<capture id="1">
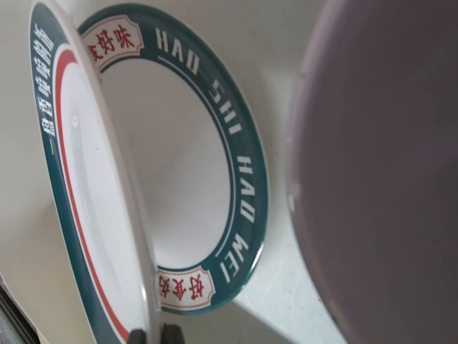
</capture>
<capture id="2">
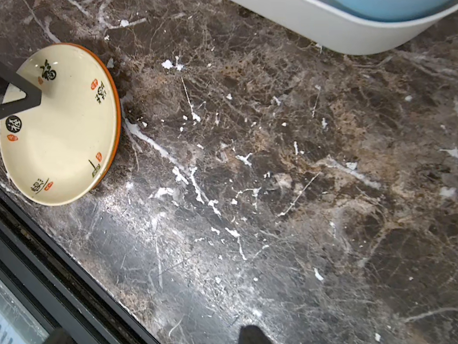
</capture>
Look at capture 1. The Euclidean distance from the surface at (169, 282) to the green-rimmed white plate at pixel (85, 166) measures 0.099 m.
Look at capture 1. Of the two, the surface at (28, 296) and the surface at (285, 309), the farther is the surface at (28, 296).
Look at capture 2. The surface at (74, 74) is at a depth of 0.279 m.
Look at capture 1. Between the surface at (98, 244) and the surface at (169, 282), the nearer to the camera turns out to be the surface at (98, 244).
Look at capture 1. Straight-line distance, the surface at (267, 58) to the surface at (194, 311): 0.148 m.
